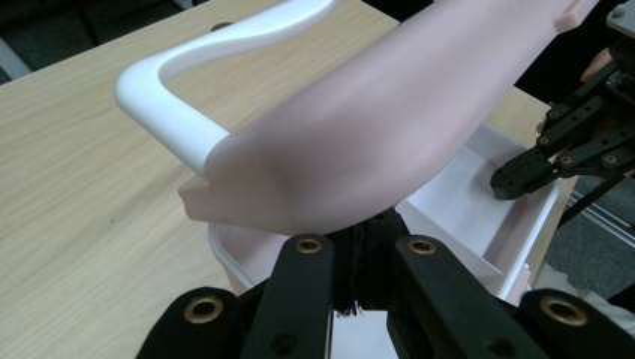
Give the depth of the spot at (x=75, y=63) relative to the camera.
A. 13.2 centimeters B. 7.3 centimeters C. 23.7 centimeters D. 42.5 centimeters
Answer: D
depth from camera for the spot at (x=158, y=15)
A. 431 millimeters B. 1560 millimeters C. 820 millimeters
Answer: B
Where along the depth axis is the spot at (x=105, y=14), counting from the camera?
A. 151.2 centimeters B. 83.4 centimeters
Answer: A
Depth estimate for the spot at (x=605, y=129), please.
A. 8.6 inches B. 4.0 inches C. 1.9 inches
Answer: A
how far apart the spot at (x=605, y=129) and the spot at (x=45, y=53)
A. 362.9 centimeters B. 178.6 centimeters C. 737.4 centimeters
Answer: B
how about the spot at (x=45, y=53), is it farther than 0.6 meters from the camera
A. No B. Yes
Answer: B
